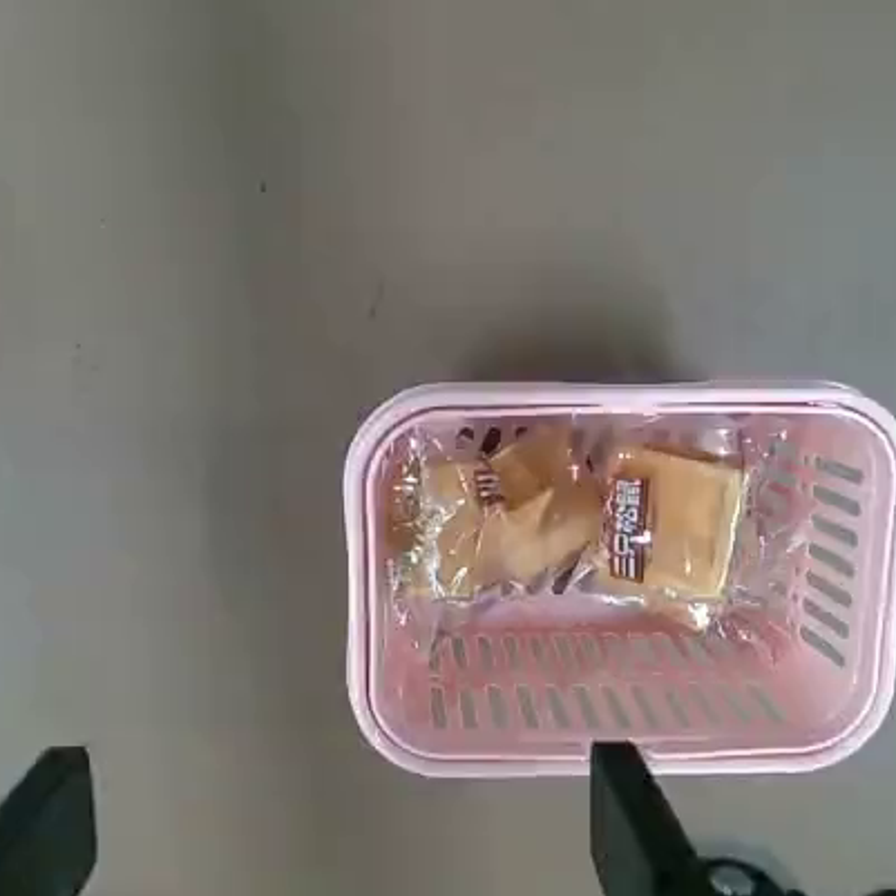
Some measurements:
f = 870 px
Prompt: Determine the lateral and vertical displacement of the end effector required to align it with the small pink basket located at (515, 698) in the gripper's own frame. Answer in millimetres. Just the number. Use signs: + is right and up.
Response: (76, -129)

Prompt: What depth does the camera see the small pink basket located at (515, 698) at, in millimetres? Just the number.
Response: 496

